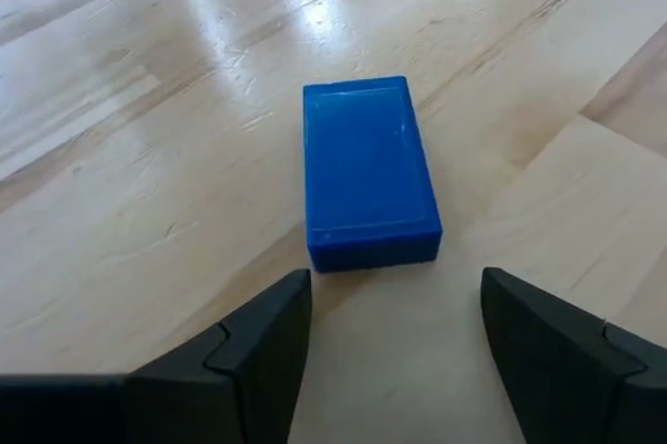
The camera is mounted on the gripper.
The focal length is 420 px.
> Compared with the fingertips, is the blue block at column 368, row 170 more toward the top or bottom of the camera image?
Top.
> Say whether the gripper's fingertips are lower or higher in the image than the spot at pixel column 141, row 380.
Higher.
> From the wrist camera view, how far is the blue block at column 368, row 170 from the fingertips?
3.3 cm.
